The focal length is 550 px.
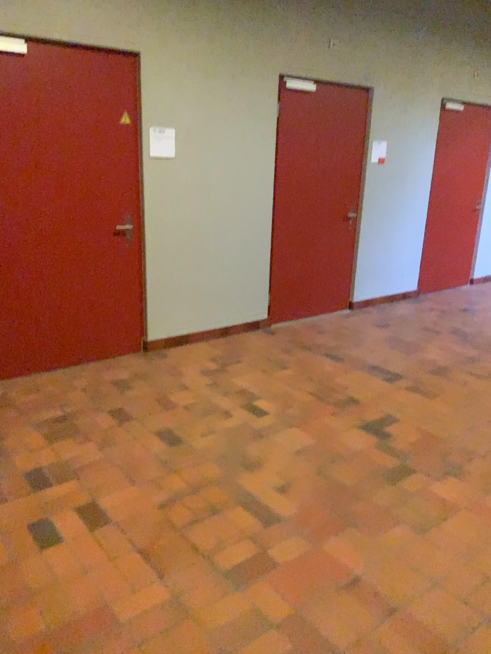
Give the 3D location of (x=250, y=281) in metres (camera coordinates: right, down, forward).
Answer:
(0.06, -0.35, 4.90)

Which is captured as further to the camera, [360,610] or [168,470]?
[168,470]

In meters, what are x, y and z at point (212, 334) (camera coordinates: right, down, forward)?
(-0.28, 0.13, 4.73)

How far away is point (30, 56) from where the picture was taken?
3.38m

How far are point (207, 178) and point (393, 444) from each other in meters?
2.50

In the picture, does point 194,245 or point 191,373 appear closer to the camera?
point 191,373

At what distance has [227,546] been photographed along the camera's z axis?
219 centimetres

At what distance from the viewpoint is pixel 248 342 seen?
4.58 meters

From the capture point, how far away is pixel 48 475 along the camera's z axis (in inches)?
104

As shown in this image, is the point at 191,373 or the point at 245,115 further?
the point at 245,115

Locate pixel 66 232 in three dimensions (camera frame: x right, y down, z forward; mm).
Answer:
(-1234, -606, 3787)

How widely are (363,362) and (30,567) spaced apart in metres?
2.80

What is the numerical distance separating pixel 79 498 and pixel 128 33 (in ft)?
9.82

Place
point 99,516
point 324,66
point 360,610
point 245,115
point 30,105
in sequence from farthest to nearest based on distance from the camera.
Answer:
point 324,66, point 245,115, point 30,105, point 99,516, point 360,610

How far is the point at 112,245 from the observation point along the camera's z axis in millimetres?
4031

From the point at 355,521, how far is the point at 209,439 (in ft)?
3.14

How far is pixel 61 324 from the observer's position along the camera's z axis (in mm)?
3918

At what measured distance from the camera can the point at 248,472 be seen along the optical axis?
2.70 metres

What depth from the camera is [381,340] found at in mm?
4672

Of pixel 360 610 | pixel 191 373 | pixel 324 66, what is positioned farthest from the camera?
pixel 324 66

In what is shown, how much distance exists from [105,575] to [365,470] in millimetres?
1406

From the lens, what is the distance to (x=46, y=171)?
11.8 ft

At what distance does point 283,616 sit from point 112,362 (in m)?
2.63
